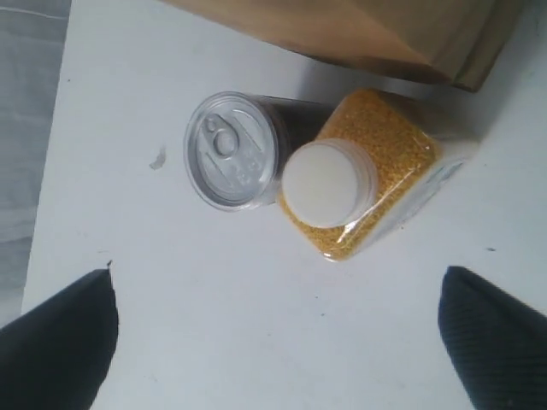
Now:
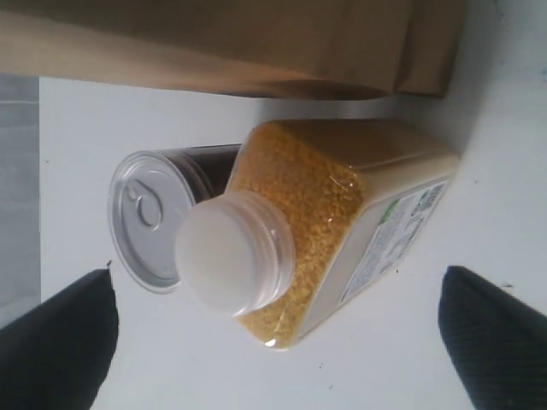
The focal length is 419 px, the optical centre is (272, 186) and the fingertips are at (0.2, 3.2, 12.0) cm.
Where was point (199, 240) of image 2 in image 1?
[310, 169]
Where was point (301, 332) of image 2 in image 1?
[355, 251]
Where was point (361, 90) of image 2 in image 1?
[435, 76]
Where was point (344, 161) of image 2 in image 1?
[423, 130]
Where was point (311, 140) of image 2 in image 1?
[399, 109]
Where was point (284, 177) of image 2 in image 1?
[373, 133]
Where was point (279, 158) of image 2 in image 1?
[372, 118]
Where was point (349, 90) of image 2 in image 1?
[425, 74]
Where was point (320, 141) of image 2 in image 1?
[403, 111]
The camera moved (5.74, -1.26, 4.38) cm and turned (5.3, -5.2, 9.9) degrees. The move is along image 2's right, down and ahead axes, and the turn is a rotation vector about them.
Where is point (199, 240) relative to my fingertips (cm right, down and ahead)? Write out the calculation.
Match in image 1: (310, 169)
Lens distortion: small
With the camera's turn undone = (310, 169) rotated by (-5.3, 5.2, -9.9) degrees = (348, 198)
Disparity in x = 348 − 199 = 149 px
Pixels from centre = 348 − 272 = 76 px
Depth = (focal length × move right − pixels from centre × move ahead) / disparity = (419 × 5.74 − 76 × 4.38) / 149 = (2405.06 − 332.88) / 149 = 2072.18 / 149 = 13.9 cm
Right of the camera = (x − centre x) × depth / focal length = (199 − 272) × 13.9 / 419 = -2.4 cm
Down from the camera = (y − centre y) × depth / focal length = (240 − 186) × 13.9 / 419 = 1.8 cm
From the fingertips = (right, down, depth) − fingertips = (-2.4, 1.8, 13.9) − (0.2, 3.2, 12.0) = (-2.6, -1.4, 1.9) cm
Between the fingers? no
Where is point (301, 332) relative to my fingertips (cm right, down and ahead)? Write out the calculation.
Match in image 1: (355, 251)
Lens distortion: small
With the camera's turn undone = (355, 251) rotated by (-5.3, 5.2, -9.9) degrees = (411, 274)
Disparity in x = 411 − 301 = 110 px
Pixels from centre = 411 − 272 = 139 px
Depth = (focal length × move right − pixels from centre × move ahead) / disparity = (419 × 5.74 − 139 × 4.38) / 110 = (2405.06 − 608.82) / 110 = 1796.24 / 110 = 16.3 cm
Right of the camera = (x − centre x) × depth / focal length = (301 − 272) × 16.3 / 419 = 1.1 cm
Down from the camera = (y − centre y) × depth / focal length = (332 − 186) × 16.3 / 419 = 5.7 cm
From the fingertips = (right, down, depth) − fingertips = (1.1, 5.7, 16.3) − (0.2, 3.2, 12.0) = (0.9, 2.5, 4.3) cm
Between the fingers? no
